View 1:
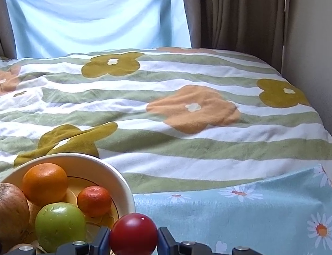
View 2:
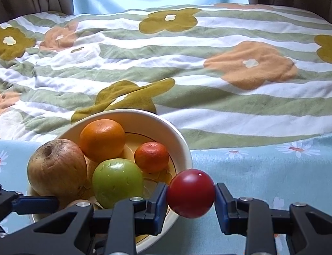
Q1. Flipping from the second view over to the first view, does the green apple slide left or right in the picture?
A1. Left

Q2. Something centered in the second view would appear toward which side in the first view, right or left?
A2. Left

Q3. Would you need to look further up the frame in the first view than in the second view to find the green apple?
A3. No

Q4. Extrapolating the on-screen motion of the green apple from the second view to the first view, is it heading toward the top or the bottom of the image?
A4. The bottom

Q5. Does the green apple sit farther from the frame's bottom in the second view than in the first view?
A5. Yes

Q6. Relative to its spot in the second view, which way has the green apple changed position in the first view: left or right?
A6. Left

